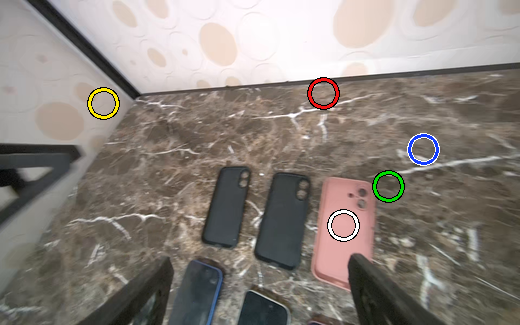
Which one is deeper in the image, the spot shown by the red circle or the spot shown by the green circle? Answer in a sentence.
Between the spot shown by the green circle and the spot shown by the red circle, the object deeper in the scene is the spot shown by the red circle.
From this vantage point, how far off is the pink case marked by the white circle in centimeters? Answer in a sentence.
Looking through the camera, the pink case marked by the white circle is about 28.0 cm away.
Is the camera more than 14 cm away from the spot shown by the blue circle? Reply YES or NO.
YES
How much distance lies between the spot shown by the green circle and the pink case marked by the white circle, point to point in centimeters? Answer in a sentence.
The Euclidean distance from the spot shown by the green circle to the pink case marked by the white circle measures 9.4 cm.
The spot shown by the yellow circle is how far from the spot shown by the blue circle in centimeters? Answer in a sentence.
In the real scene, the spot shown by the blue circle and the spot shown by the yellow circle are separated by 90.3 cm, point to point.
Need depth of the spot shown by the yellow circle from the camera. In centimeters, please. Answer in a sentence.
The camera is separated from the spot shown by the yellow circle by 63.9 cm.
